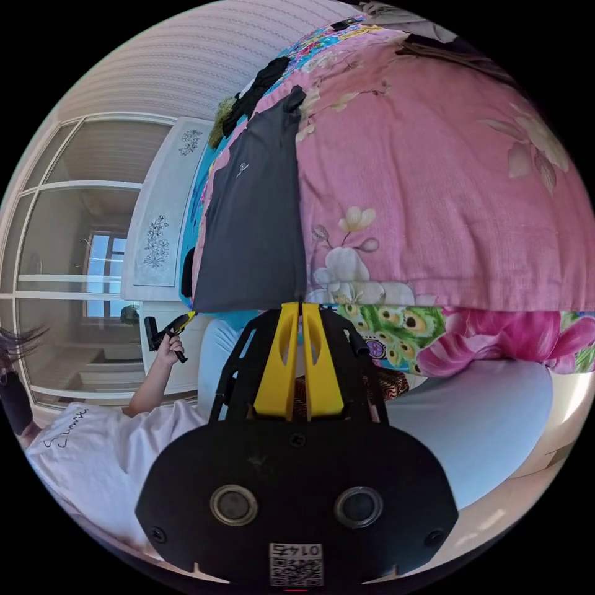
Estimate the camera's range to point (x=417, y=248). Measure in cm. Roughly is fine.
Roughly 12 centimetres
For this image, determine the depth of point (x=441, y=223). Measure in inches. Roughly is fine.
Roughly 4 inches
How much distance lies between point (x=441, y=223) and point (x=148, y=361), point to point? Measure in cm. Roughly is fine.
Roughly 188 centimetres
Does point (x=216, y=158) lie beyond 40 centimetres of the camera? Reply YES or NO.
YES
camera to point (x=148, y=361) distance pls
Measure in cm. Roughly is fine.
Roughly 116 centimetres
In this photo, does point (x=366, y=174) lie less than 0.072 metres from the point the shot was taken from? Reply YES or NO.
NO
